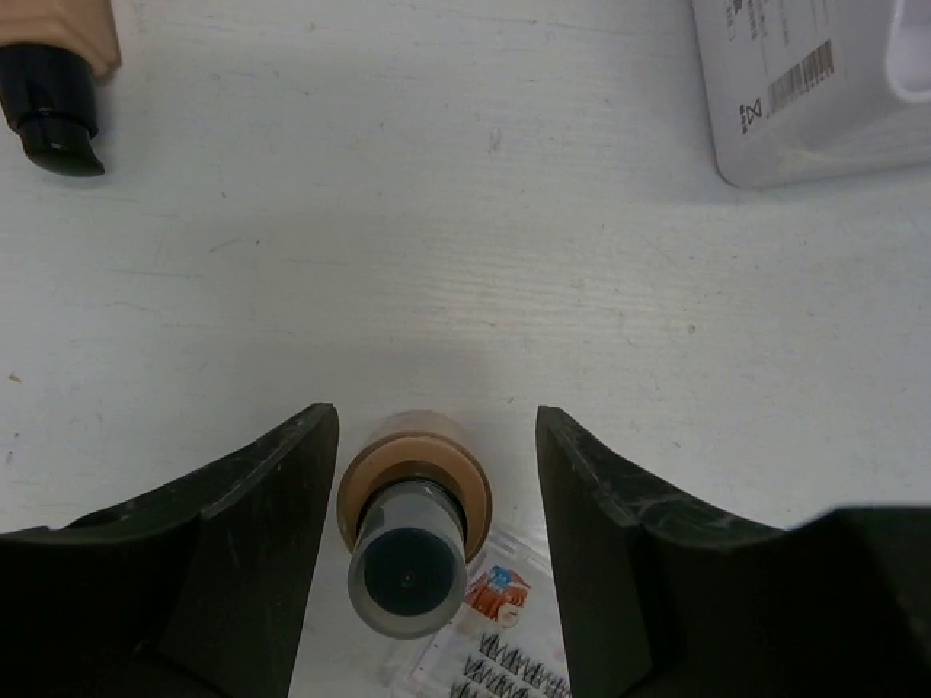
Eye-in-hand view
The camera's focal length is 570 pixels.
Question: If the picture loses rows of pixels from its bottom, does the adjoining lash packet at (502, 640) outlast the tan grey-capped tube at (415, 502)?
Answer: no

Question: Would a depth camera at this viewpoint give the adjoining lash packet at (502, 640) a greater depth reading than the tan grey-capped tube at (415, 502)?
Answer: yes

